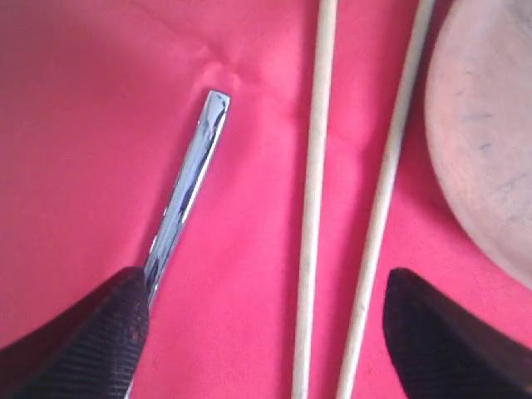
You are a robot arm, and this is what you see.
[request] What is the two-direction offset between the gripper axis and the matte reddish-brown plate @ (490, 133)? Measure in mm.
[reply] 81 mm to the right and 38 mm up
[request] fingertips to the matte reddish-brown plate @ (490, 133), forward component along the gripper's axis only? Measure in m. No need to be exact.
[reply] 0.04 m
